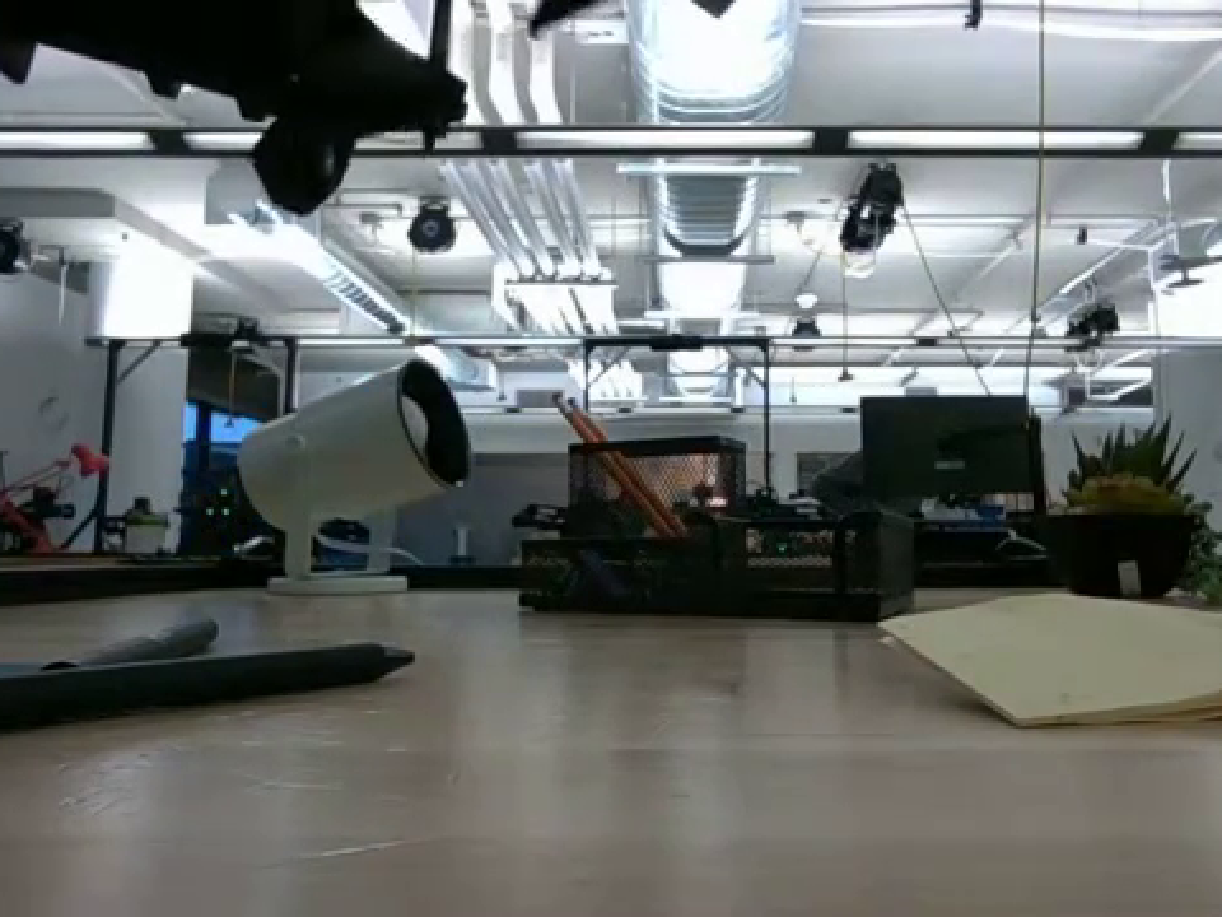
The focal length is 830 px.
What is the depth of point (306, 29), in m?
0.373
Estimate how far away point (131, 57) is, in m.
0.392
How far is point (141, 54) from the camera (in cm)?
38.9
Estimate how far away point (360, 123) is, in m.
0.419
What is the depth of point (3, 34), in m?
0.382
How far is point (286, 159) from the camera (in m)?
0.451
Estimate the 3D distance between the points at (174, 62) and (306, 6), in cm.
7.4
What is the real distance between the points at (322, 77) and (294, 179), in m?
0.079
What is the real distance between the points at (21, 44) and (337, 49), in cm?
15.3
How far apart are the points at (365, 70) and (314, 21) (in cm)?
2.8
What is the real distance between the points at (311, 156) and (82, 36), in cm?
11.2
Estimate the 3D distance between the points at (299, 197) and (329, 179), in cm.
2.9
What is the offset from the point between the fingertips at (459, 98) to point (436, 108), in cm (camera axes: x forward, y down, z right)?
-0.3, 0.7, -1.1
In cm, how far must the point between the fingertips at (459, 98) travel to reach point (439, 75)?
1.4
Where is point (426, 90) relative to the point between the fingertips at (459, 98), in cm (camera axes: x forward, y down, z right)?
-1.5, 0.3, -1.2
